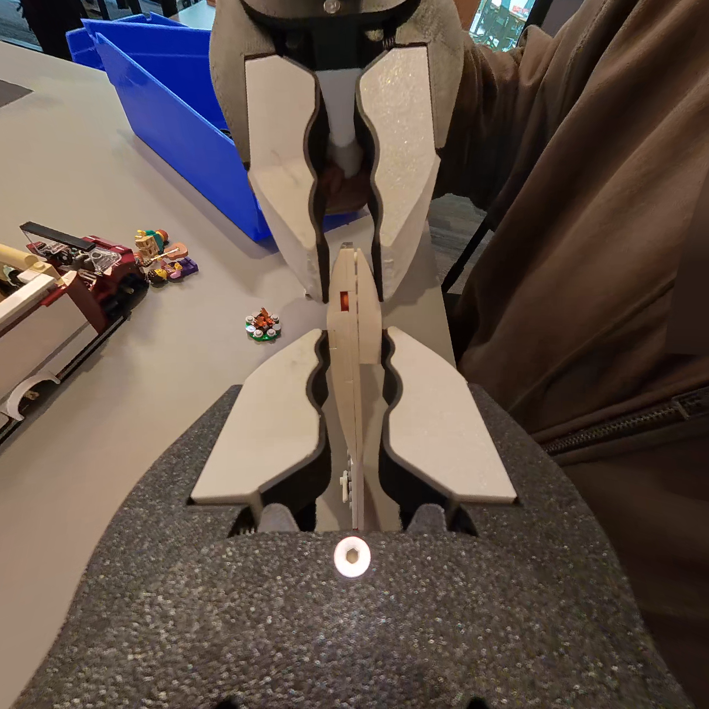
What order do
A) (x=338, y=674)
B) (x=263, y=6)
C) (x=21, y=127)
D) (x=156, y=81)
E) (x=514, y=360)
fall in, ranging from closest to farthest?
(x=338, y=674) → (x=263, y=6) → (x=514, y=360) → (x=156, y=81) → (x=21, y=127)

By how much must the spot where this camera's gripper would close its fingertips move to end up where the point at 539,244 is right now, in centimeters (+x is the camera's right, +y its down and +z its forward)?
(14.8, -7.8, 9.3)

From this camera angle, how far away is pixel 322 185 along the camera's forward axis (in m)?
0.17

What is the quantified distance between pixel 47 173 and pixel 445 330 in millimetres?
472

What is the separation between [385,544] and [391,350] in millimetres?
69

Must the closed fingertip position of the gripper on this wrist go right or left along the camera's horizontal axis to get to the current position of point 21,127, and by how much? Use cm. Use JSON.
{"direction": "left", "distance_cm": 39.8}

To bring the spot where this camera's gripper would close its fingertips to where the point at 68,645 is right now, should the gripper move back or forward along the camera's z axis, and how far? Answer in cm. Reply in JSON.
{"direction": "back", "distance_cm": 10.0}

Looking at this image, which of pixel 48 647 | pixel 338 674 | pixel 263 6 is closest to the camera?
pixel 338 674

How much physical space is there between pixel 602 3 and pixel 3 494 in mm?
507

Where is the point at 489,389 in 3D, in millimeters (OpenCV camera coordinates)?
(118, 30, 259)

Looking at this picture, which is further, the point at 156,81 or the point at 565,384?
the point at 156,81

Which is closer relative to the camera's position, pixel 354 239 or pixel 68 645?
pixel 68 645

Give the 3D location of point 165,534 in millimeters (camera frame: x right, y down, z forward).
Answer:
(-36, 34, 56)

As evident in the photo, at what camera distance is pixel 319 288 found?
0.376 feet

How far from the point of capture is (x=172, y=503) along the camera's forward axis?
6.1cm

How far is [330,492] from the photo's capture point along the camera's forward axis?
0.717 ft

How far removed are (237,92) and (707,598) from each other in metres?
0.27

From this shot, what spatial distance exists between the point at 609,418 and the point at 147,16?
4.79m

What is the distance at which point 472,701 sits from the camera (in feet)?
0.12

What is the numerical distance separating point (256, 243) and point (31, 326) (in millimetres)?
216

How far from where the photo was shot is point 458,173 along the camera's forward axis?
0.29 m

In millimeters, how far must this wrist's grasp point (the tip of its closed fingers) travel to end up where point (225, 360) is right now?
158

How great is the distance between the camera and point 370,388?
27.6 cm

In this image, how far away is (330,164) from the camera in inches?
6.41

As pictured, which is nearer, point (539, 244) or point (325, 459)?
point (325, 459)

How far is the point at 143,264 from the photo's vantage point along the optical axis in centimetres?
27.1

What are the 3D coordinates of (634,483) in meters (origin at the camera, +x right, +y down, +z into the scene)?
(0.135, 0.062, 0.143)
